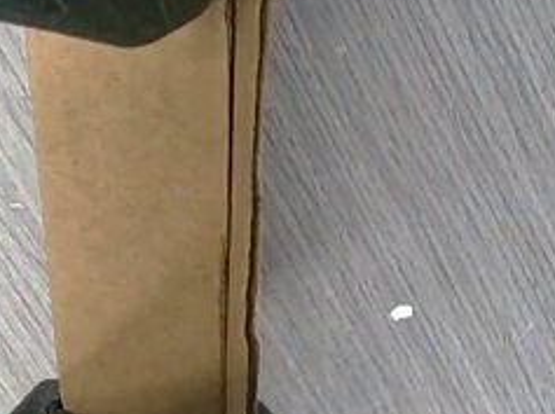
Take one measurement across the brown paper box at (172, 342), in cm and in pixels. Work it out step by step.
Actual size ≈ 2.6 cm
Edges: (56, 336), (255, 347)
Size in the image = √((255 - 56)² + (347 - 336)²) = 199 px
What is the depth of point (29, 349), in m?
0.22
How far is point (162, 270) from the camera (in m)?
0.11
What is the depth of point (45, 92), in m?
0.11
